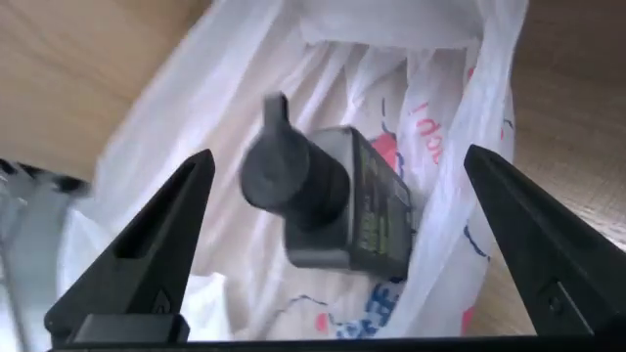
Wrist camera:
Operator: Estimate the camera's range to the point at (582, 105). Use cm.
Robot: About 19.0 cm from the camera.
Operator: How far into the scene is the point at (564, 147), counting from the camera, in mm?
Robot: Roughly 187 mm.
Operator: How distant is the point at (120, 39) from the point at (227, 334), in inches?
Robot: Estimated: 15.8 in.
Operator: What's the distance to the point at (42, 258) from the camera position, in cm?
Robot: Looks like 177.3 cm.
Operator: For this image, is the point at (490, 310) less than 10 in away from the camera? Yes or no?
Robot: Yes
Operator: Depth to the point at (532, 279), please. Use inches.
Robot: 3.3 in, roughly.
